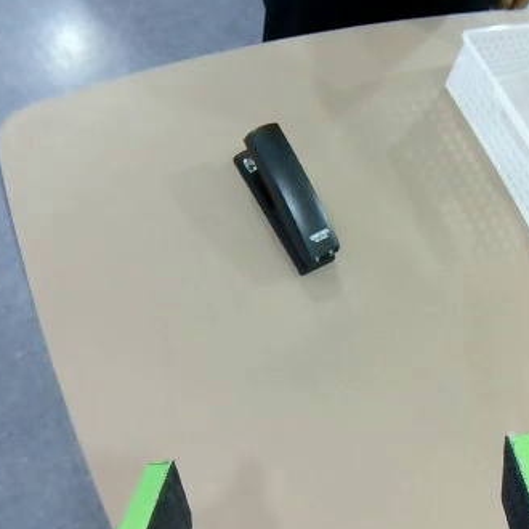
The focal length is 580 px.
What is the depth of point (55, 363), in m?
0.413
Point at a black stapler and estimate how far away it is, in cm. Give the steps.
Position in the image: (268, 162)
Edge pixels: (250, 132), (323, 263)
Apparent span = sqrt((323 - 250)^2 + (263 - 132)^2) = 150 px
Actual span: about 11.7 cm
Depth = focal length * actual span / apparent span = 580 * 11.7 / 150 = 45.2 cm
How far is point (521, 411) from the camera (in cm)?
46.9
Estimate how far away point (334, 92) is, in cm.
53.2
